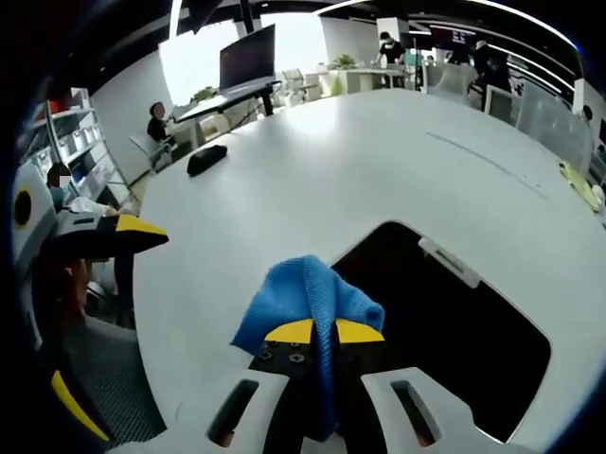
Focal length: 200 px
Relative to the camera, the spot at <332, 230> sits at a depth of 193 millimeters.
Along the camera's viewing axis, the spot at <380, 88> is 3460 millimeters out.
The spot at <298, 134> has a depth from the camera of 386 millimeters.
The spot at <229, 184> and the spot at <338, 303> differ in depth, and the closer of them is the spot at <338, 303>.
